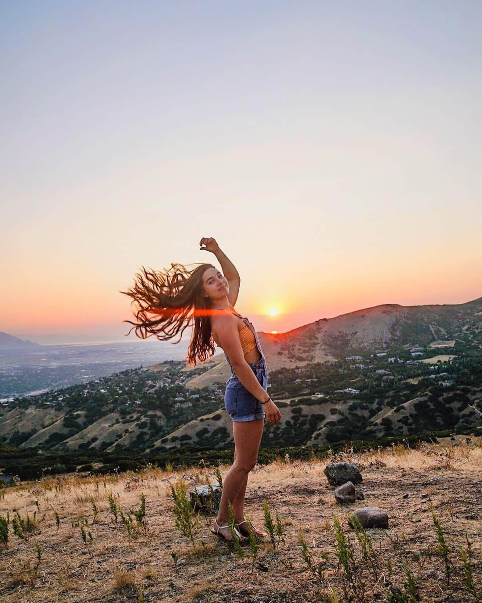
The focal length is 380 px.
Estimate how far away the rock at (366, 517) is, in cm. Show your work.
Edges: (349, 518), (388, 518)
Actual size ≈ 39.0 cm
Size in pixels = 388 - 349 = 39 px
Distance from the camera = focal length * actual size / size in pixels = 380 * 39.0 / 39 = 380.0 cm
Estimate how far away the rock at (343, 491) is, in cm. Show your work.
Edges: (347, 482), (347, 503)
Actual size ≈ 27.8 cm
Size in pixels = 503 - 482 = 21 px
Distance from the camera = focal length * actual size / size in pixels = 380 * 27.8 / 21 = 503.0 cm
